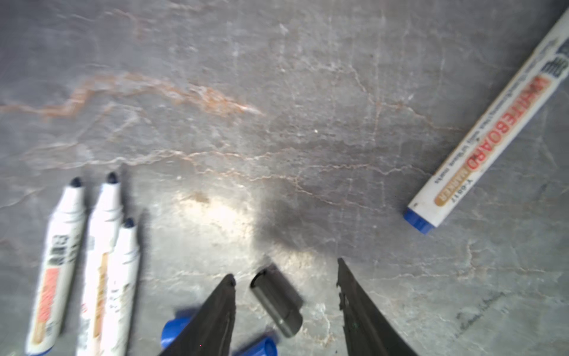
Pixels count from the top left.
Suppose an object were set at the exact midpoint of the black cap at 281,308 and the white pen at 66,224. Would it show up left of the black cap at 281,308 in the image?
Answer:
Yes
If I tell a helper to swap the short blue plastic cap at 174,325 with the black cap at 281,308, in which direction would they carry the black cap at 281,308 across the image, right or left?
Answer:
Left
Hooking the white pen at 66,224 and towing it rightward across the picture would take it which way, away from the centre or toward the centre?
Answer:
Toward the centre
Suppose the image is mirrored top-to-bottom; is the white pen at 66,224 then positioned higher in it than the short blue plastic cap at 174,325?
Answer:
No
After flipping this image so top swaps with bottom, is the short blue plastic cap at 174,325 on the left or right?
Answer:
Left
